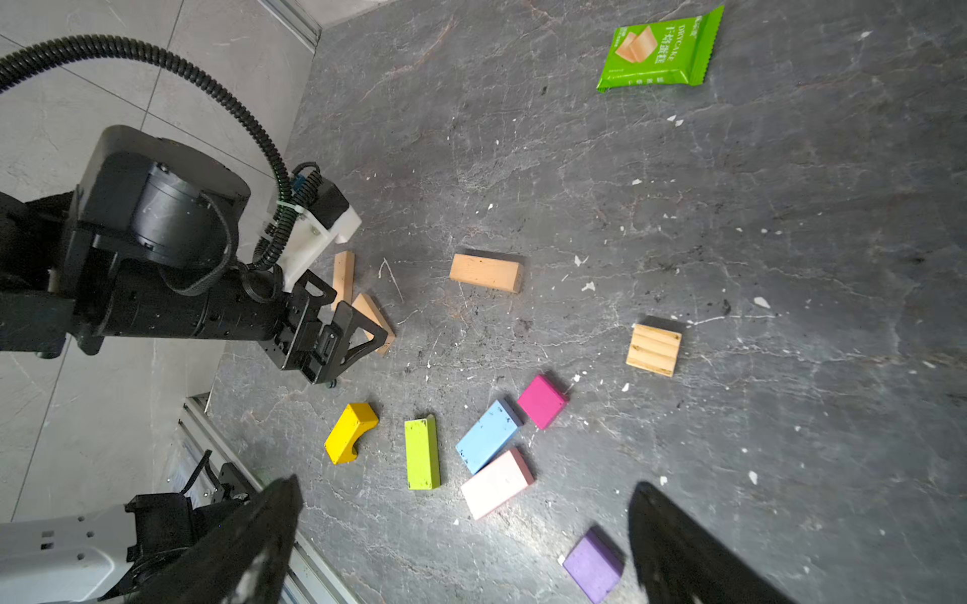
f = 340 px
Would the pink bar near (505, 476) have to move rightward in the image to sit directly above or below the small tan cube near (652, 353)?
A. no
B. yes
B

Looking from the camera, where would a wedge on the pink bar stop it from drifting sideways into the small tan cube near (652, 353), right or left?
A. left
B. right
B

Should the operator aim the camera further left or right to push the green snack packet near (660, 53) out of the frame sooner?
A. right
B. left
B

